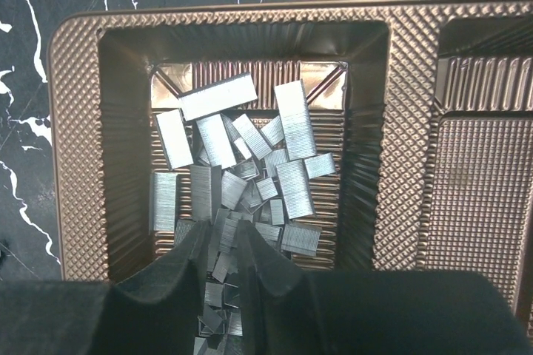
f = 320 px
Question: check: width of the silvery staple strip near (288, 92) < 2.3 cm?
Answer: Yes

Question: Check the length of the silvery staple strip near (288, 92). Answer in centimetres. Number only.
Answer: 3.4

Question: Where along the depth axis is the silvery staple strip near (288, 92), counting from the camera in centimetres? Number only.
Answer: 14.2

